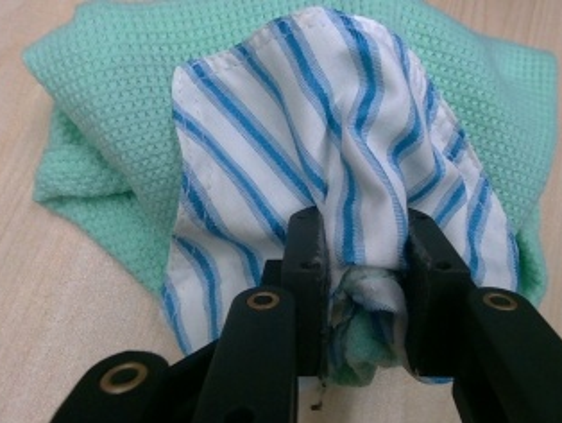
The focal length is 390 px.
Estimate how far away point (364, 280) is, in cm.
8.8
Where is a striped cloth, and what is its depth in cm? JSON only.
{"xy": [317, 122], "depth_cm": 9.0}
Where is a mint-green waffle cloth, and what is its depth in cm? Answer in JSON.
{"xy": [104, 63], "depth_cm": 9.4}
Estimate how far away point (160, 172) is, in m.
0.099
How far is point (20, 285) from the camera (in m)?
0.116
